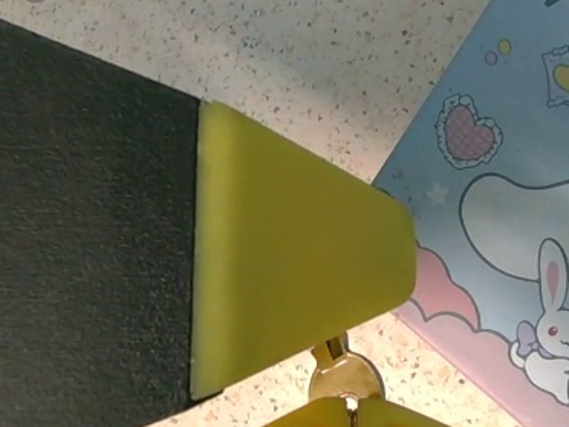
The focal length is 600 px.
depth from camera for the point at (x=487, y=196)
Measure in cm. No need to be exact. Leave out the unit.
15

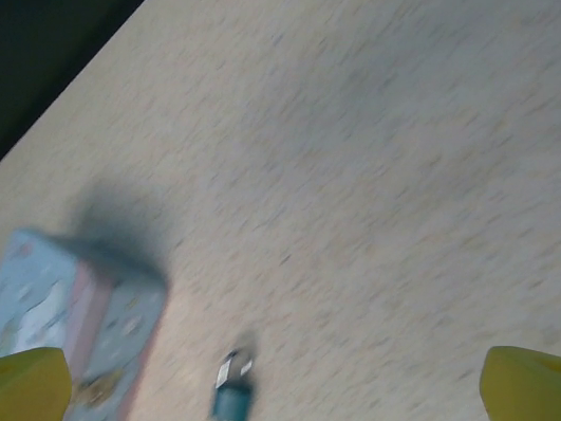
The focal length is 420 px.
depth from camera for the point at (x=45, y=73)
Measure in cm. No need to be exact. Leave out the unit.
51

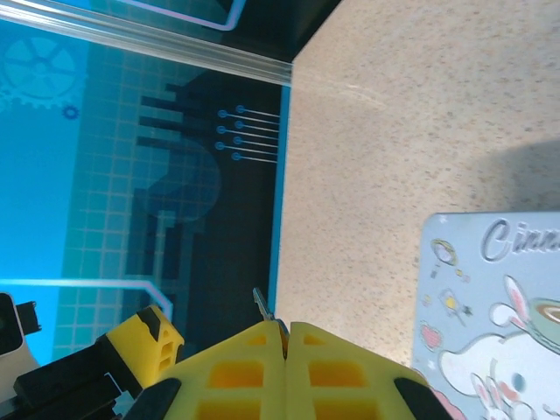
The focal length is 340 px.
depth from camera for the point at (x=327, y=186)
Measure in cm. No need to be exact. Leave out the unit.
53

